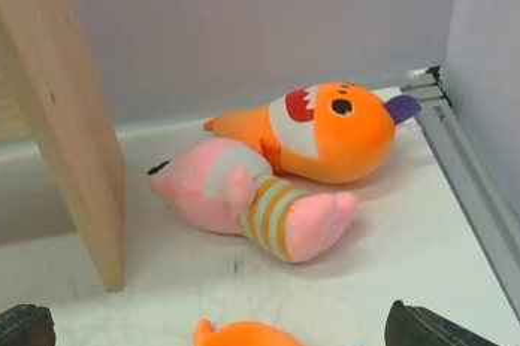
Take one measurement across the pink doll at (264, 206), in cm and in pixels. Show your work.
Real size ~ 18.6 cm
Opposite edges: (166, 161), (336, 239)
Size in pixels = sqrt((336 - 166)**2 + (239 - 161)**2) = 187 px
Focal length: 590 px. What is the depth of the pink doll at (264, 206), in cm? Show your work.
Depth = focal length * real size / size in pixels = 590 * 18.6 / 187 = 58.7 cm
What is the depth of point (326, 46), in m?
0.74
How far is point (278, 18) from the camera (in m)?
0.70
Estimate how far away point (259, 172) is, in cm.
56.9
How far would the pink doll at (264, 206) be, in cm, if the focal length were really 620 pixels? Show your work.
Depth = focal length * real size / size in pixels = 620 * 18.6 / 187 = 61.7 cm
